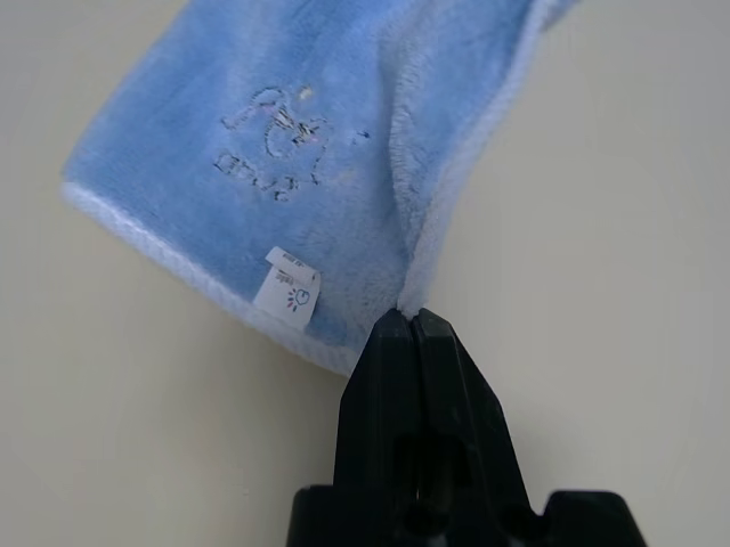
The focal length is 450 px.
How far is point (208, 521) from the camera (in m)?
0.163
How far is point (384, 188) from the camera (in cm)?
15.2
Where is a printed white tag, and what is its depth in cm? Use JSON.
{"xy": [290, 290], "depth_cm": 15.1}
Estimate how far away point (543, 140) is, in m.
0.185
